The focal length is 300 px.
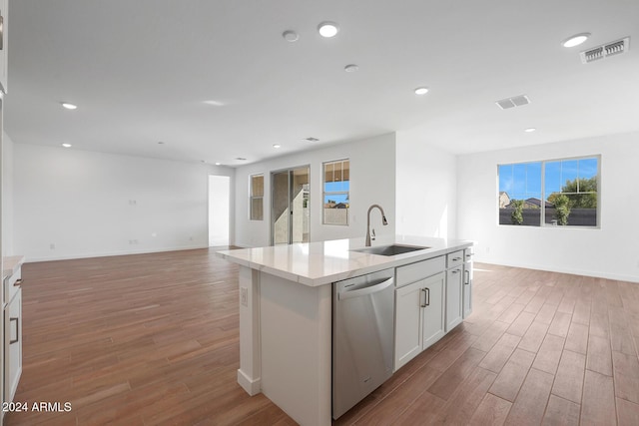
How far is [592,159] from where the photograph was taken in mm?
5559

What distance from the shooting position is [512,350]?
2703mm

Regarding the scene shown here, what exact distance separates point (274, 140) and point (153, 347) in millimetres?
4190

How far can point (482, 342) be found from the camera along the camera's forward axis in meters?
2.85

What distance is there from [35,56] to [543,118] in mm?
6101

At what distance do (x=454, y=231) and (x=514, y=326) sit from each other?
430 centimetres

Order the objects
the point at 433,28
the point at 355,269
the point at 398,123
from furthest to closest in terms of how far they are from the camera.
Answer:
the point at 398,123 → the point at 433,28 → the point at 355,269

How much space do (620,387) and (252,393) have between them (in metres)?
2.64

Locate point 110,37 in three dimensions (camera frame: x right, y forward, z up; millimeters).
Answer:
(-1715, 2477, 1441)

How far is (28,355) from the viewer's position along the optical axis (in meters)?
2.54

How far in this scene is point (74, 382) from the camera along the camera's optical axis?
7.21ft

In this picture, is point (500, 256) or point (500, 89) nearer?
point (500, 89)

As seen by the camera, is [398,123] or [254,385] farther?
[398,123]

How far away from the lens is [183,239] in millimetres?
8641

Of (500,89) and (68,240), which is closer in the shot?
(500,89)

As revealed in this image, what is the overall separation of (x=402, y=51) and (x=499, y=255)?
5658 millimetres

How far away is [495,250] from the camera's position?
671 centimetres

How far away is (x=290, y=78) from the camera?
318cm

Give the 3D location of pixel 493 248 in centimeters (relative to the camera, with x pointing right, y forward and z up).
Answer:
(389, 674, -80)

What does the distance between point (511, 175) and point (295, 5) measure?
6.29 m

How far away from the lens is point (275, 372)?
1984 mm

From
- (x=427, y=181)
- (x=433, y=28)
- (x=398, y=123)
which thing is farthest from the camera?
(x=427, y=181)

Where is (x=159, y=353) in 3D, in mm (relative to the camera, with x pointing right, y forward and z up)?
(-1383, 2607, -1215)
